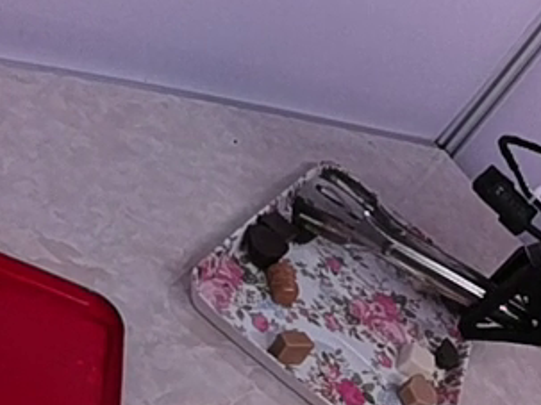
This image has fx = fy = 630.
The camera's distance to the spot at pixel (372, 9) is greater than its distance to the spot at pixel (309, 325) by 25.0 centimeters.
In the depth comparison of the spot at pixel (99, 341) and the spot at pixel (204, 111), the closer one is the spot at pixel (99, 341).
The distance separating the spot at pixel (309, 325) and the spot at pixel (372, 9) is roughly 41.0 centimeters.
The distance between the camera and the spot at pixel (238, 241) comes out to 47.7 centimeters.
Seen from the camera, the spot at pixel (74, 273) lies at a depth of 37.3 centimeters.
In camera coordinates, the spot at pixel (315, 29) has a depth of 68.5 centimeters.
